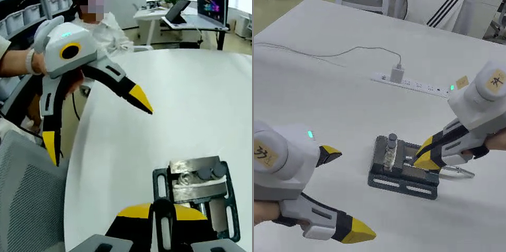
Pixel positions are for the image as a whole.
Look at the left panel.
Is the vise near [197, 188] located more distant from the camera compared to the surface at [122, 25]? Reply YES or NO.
NO.
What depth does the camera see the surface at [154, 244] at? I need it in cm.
Around 15.7 centimeters.
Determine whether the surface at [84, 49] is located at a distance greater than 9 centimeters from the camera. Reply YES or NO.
YES.
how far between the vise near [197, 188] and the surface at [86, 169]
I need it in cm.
approx 20.9 centimeters
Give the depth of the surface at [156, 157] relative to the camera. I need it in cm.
Close to 24.7 centimeters.
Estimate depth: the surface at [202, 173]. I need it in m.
It's roughly 0.149 meters from the lens.
